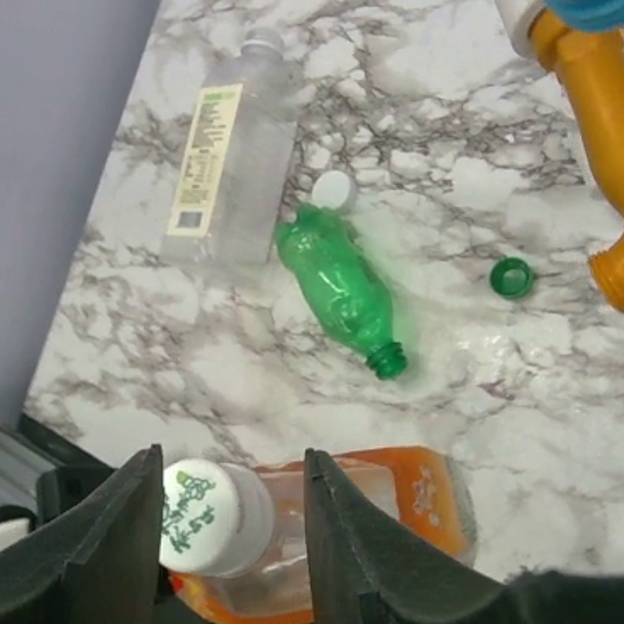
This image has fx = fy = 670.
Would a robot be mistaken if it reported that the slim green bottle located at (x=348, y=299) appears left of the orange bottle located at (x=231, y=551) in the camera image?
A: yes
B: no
A: yes
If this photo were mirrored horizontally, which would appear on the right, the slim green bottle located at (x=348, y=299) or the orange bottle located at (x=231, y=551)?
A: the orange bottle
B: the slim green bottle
A: the orange bottle
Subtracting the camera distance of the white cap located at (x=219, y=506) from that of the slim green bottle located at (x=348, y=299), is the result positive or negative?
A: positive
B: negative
A: positive
